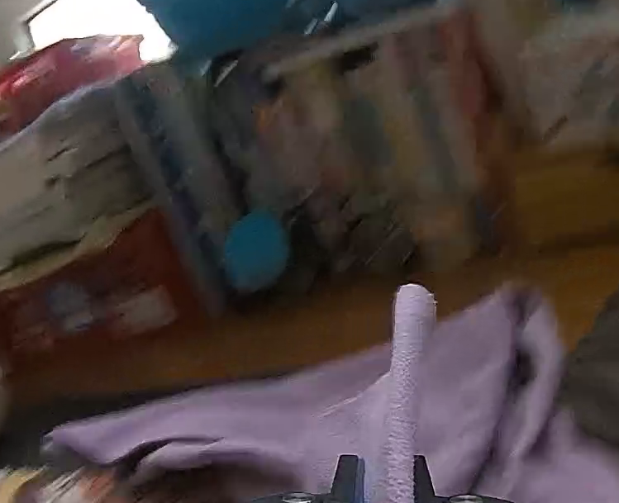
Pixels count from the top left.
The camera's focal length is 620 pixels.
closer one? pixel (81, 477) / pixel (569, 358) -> pixel (569, 358)
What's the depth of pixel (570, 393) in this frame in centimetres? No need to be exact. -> 33
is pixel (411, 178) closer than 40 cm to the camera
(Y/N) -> N.
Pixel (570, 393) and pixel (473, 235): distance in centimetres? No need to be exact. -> 27
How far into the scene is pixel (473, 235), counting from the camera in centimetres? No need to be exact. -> 58
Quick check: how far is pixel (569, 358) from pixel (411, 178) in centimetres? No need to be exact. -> 29
